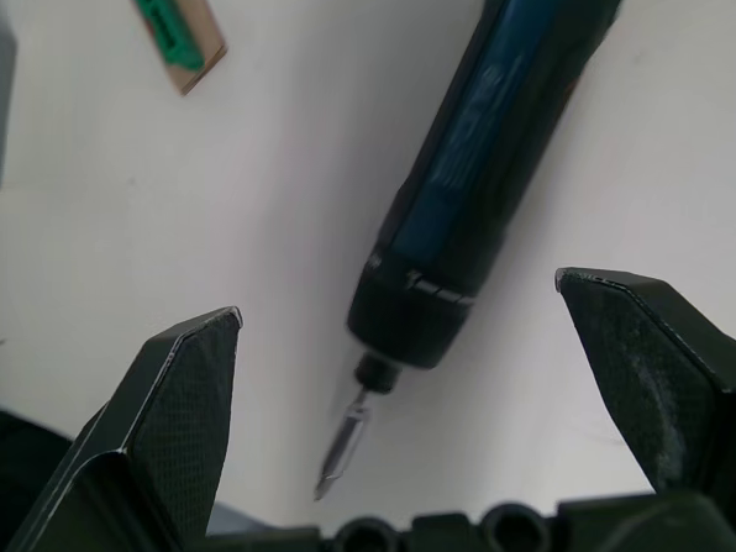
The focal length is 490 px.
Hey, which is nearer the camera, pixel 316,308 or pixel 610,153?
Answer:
Pixel 610,153.
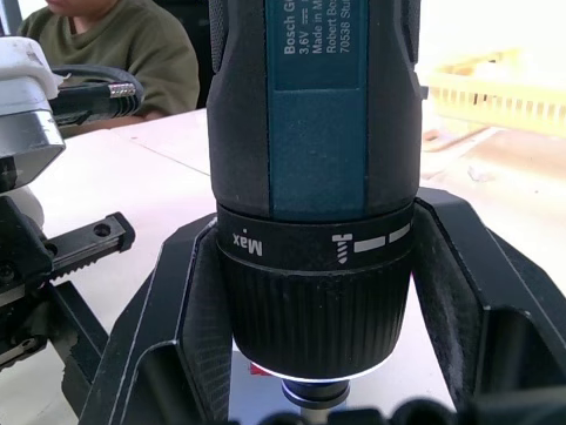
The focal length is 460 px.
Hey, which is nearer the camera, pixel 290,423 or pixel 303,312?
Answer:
Pixel 290,423.
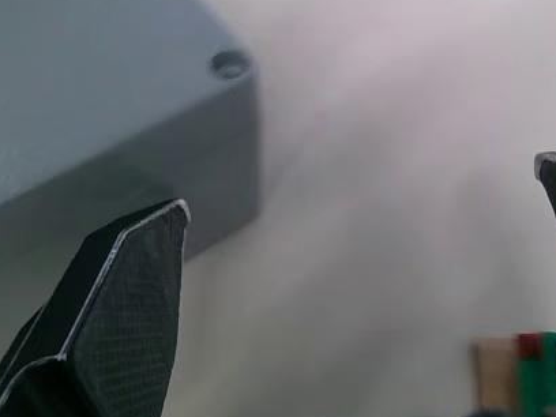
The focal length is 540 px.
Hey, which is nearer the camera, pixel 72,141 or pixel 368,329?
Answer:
Pixel 72,141.
